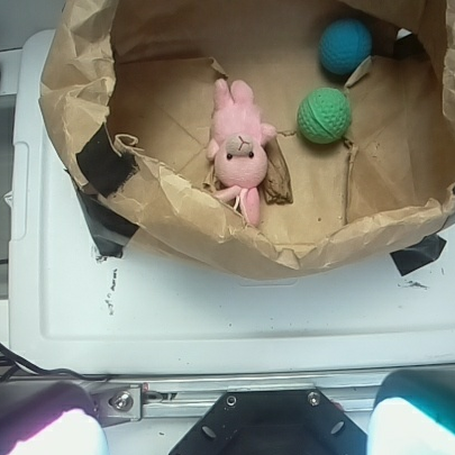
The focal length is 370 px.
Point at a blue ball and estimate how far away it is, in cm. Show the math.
Pixel: (345, 45)
Opposite edges: (323, 66), (363, 26)
Size in the image = √((363 - 323)² + (66 - 26)²) = 57 px
Real size ≈ 4.0 cm
Distance = focal length · real size / size in the image = 370 · 4.0 / 57 = 26.0 cm
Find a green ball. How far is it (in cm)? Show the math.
Pixel: (325, 109)
Opposite edges: (324, 88), (324, 143)
Size in the image = 143 - 88 = 55 px
Real size ≈ 3.9 cm
Distance = focal length · real size / size in the image = 370 · 3.9 / 55 = 26.2 cm
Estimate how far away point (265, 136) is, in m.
0.262
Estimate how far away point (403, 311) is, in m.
0.285
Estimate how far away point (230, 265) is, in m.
0.189
